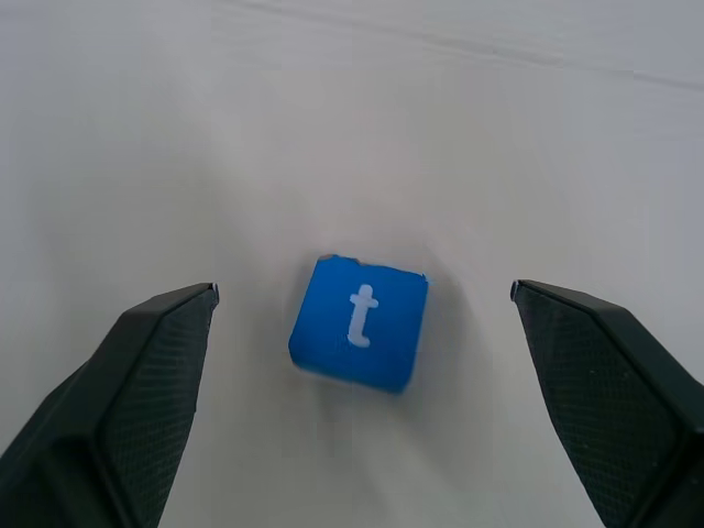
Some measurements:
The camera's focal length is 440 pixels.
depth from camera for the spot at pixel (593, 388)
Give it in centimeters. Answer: Approximately 7.0 cm.
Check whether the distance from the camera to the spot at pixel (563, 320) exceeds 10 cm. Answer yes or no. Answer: No
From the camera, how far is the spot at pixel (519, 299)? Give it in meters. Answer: Approximately 0.103 m.
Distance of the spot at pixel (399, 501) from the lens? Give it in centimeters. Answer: Maybe 9.9 cm.
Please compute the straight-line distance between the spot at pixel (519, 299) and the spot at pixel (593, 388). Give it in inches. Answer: About 1.4 in, straight-line.
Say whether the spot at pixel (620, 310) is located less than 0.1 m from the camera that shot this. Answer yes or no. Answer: Yes
